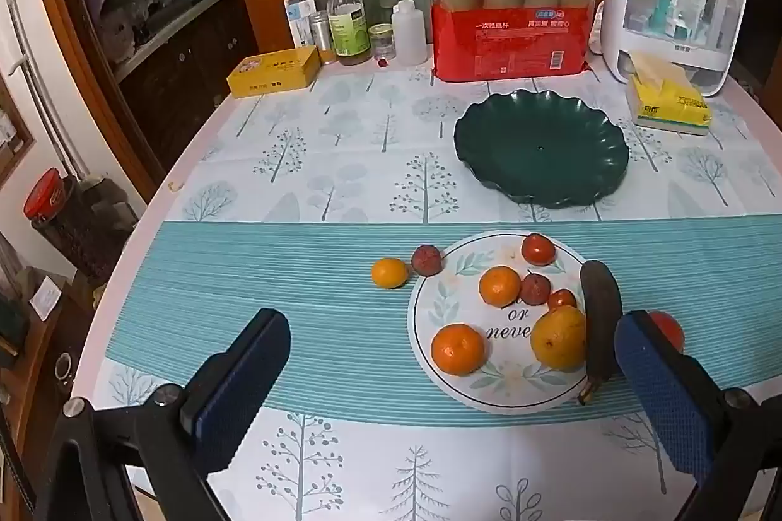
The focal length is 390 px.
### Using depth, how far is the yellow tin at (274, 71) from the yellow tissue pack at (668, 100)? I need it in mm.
approx. 715 mm

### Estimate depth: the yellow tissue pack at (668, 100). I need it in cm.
approx. 53.2 cm

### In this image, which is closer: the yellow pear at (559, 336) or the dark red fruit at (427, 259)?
the yellow pear

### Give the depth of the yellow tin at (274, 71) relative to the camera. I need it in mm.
approx. 679 mm

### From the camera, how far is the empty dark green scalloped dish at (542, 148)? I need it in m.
approx. 0.531 m

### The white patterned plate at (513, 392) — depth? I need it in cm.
approx. 31.6 cm

